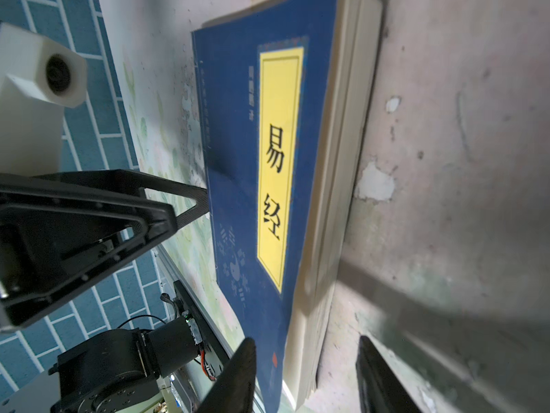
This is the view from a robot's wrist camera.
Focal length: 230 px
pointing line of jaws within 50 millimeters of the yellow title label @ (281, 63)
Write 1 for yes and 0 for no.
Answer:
0
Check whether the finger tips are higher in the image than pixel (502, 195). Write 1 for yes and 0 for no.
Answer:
0
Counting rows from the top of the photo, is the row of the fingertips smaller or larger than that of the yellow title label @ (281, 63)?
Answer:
larger
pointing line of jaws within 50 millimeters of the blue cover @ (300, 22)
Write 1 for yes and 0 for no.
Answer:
0
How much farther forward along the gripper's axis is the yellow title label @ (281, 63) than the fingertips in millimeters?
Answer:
35
